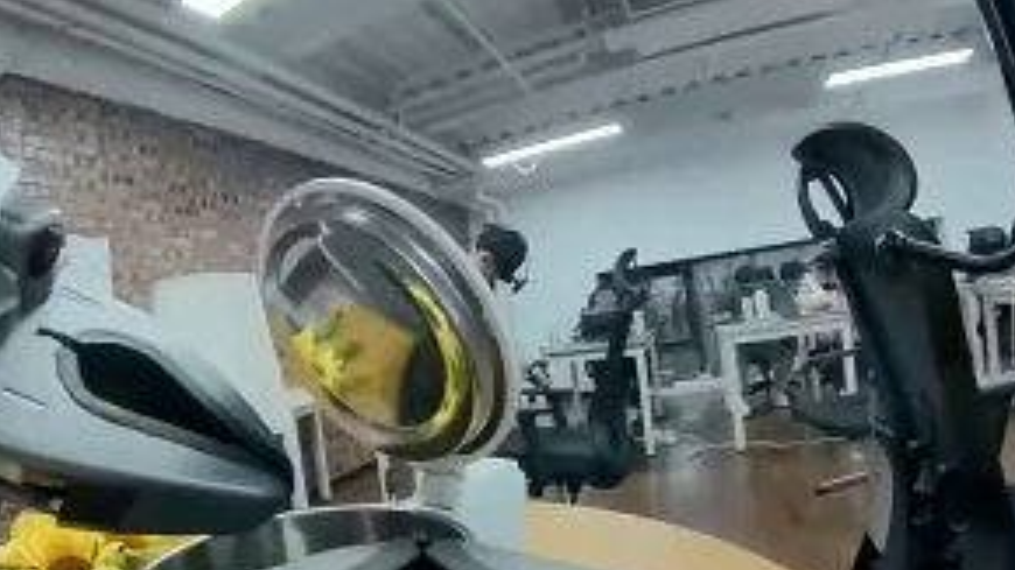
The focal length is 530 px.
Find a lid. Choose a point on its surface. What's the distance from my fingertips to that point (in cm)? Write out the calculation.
Where the fingertips would meet: at (406, 533), depth ≈ 10.7 cm
Lid: at (390, 326), depth ≈ 19.2 cm
Forward = object depth - fingertip depth = 19.2 - 10.7 = 8.5 cm
Right of the fingertips ≈ -1.1 cm
Down from the fingertips ≈ -3.7 cm
Distance = sqrt(forward^2 + right^2 + down^2) = sqrt(8.5^2 + (-1.1)^2 + (-3.7)^2) = 9.3 cm
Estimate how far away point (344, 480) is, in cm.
329.9
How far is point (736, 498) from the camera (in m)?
2.286
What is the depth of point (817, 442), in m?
2.713
